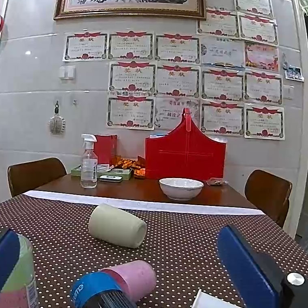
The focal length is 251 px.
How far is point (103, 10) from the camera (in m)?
1.383
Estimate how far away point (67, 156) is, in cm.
153.0
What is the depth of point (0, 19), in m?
1.435
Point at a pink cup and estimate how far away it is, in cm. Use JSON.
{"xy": [137, 279], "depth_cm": 30.6}
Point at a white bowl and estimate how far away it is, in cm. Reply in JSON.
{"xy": [181, 188], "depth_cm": 84.7}
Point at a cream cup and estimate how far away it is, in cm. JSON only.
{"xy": [117, 225], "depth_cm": 48.9}
